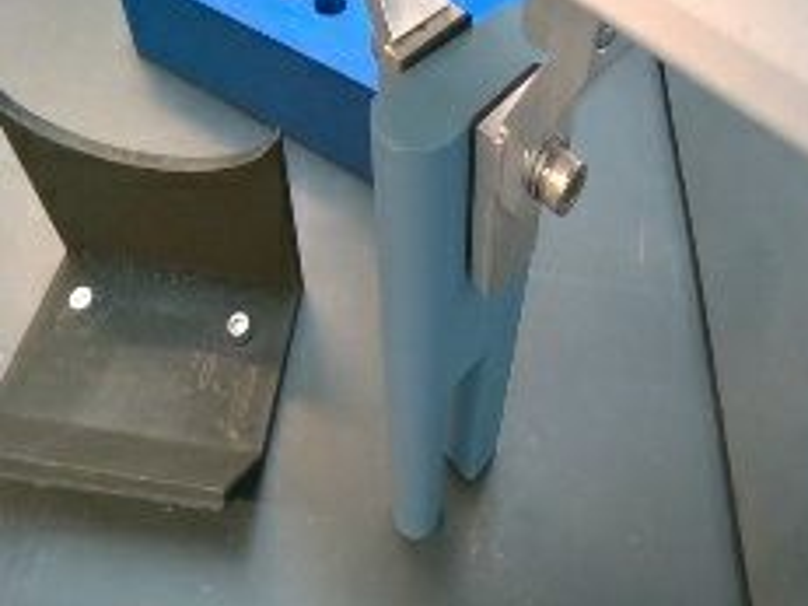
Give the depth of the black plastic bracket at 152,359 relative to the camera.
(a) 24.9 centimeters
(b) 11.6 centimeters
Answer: a
